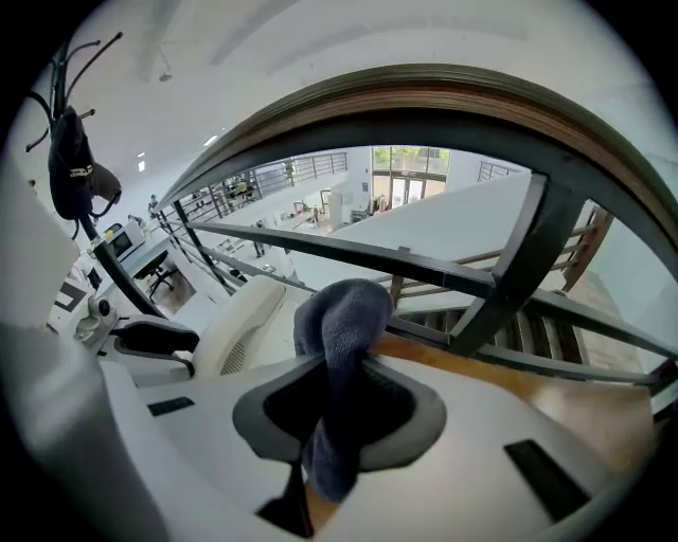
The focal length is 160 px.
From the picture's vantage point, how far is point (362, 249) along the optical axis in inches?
10.50

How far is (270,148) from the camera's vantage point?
0.576ft

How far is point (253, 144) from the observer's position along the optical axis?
0.577 feet

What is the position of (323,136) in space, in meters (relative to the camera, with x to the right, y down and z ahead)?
(-0.019, -0.153, 0.143)

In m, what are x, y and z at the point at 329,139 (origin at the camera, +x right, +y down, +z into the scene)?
(-0.012, -0.149, 0.144)

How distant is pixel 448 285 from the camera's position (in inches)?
8.61

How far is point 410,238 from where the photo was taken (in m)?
1.909

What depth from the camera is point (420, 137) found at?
0.358ft

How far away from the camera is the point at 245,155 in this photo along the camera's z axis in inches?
7.83

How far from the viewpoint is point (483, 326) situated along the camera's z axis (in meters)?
0.228

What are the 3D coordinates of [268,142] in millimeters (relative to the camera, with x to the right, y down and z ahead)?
(-97, -178, 168)

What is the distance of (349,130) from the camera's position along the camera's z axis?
12.9cm
